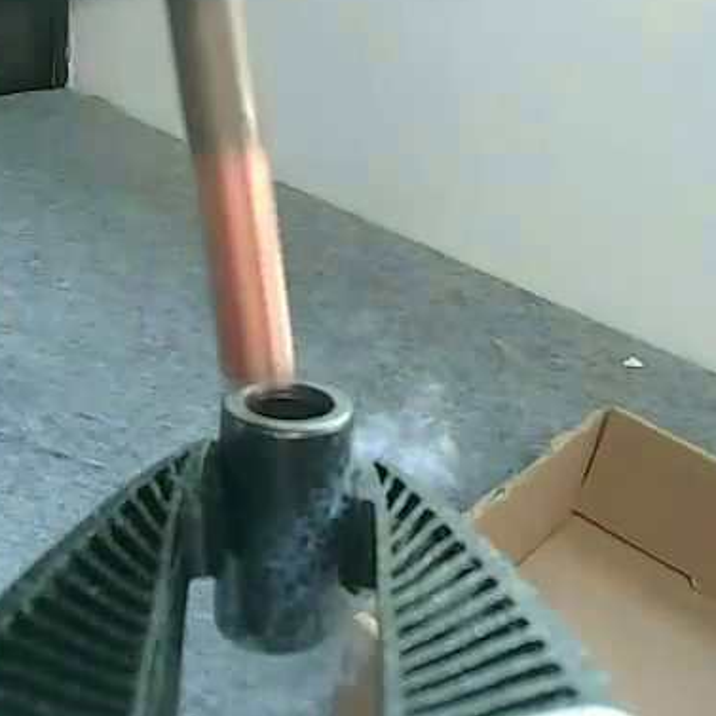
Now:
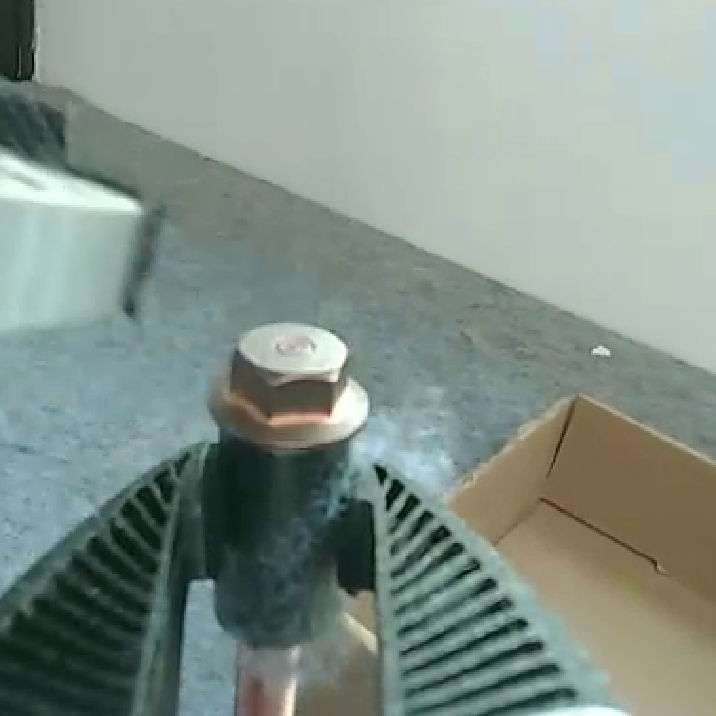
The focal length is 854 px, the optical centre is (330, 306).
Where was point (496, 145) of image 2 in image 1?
[528, 154]
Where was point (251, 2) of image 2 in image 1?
[283, 12]
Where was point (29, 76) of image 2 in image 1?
[63, 84]
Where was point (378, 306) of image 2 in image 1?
[408, 315]
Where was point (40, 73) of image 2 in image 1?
[74, 81]
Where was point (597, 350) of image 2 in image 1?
[629, 361]
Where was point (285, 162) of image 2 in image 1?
[315, 170]
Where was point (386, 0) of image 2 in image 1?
[418, 10]
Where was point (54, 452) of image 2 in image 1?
[87, 458]
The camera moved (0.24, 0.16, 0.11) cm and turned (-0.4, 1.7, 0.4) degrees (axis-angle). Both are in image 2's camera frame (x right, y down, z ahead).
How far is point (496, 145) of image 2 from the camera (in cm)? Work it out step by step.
In image 1: (528, 154)
Lens distortion: small
Corrected for the turn = (528, 154) rotated by (0.4, -1.7, -0.4) degrees = (501, 148)
Parallax in x = 501 - 496 = 5 px, too small to triangulate
Estimated depth: about 48.8 cm
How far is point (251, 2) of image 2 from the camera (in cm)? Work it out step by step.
In image 1: (283, 12)
Lens distortion: small
Corrected for the turn = (283, 12) rotated by (0.4, -1.7, -0.4) degrees = (255, 5)
Parallax in x = 255 - 251 = 4 px, too small to triangulate
Estimated depth: about 56.7 cm
